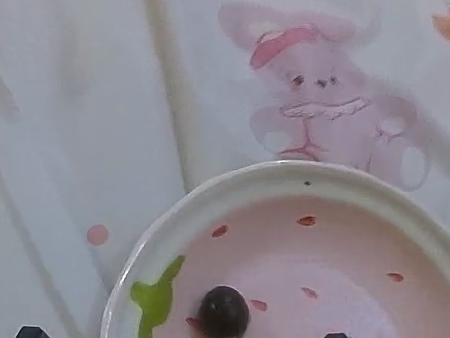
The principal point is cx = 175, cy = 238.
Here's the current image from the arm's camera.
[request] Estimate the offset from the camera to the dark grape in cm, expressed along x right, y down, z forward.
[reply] (1.9, 4.3, 20.7)
